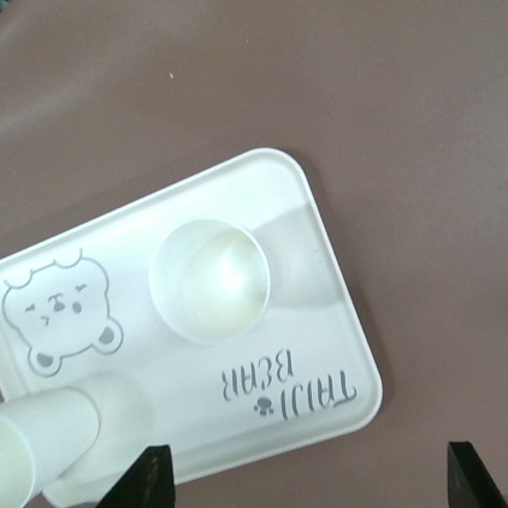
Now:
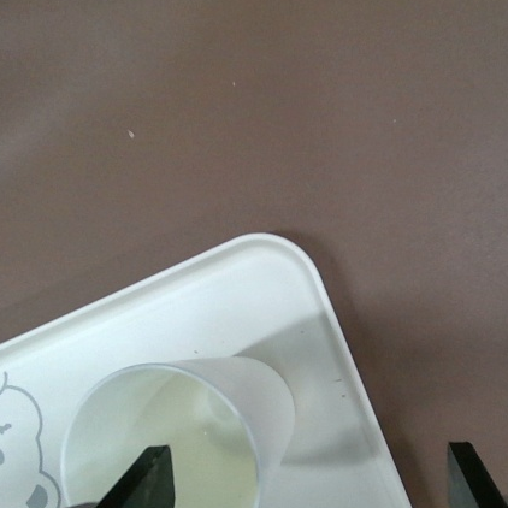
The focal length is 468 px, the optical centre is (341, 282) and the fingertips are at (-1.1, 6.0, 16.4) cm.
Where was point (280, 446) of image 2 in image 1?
[277, 295]
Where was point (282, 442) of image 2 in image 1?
[278, 293]
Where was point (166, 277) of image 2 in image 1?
[198, 179]
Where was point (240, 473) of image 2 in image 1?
[250, 310]
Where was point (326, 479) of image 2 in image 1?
[308, 317]
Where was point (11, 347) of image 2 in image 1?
[84, 229]
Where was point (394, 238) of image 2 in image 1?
[359, 155]
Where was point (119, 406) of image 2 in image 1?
[177, 254]
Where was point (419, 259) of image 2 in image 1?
[376, 169]
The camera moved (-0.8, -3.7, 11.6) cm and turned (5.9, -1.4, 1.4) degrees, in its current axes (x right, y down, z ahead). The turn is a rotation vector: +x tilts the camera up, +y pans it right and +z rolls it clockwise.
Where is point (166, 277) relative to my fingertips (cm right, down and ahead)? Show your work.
Same point in image 1: (198, 179)
Lens distortion: small
Corrected for the turn = (198, 179) rotated by (-5.9, 1.4, -1.4) degrees = (211, 232)
Shift in x = 211 - 166 = 45 px
Pixels from centre = 211 - 341 = -130 px
Depth = (focal length · move right - pixels from centre · move ahead) / shift = (468 · (-0.8) - (-130) · 11.6) / 45 = (-374.4 - (-1508)) / 45 = 1133.6 / 45 = 25.2 cm
Right of the camera = (x - centre x) · depth / focal length = (166 - 341) · 25.2 / 468 = -9.4 cm
Down from the camera = (y - centre y) · depth / focal length = (277 - 282) · 25.2 / 468 = -0.3 cm
Offset = (right, down, depth) - fingertips = (-9.4, -0.3, 25.2) - (-1.1, 6.0, 16.4) = (-8.3, -6.3, 8.8) cm
Is that point where the fingertips would close? no
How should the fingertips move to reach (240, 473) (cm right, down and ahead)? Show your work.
Same point in image 1: (250, 310)
Lens distortion: small
Corrected for the turn = (250, 310) rotated by (-5.9, 1.4, -1.4) degrees = (262, 361)
Shift in y = 361 - 473 = -112 px
Pixels from centre = 361 - 282 = 79 px
Depth = (focal length · move down - pixels from centre · move ahead) / shift = (468 · (-3.7) - 79 · 11.6) / (-112) = (-1731.6 - 916.4) / (-112) = -2648 / (-112) = 23.6 cm
Right of the camera ≈ -5.2 cm
Down from the camera ≈ 9.8 cm
Offset = (right, down, depth) - fingertips = (-5.2, 9.8, 23.6) - (-1.1, 6.0, 16.4) = (-4.1, 3.8, 7.2) cm
Is that point where the fingertips would close? no
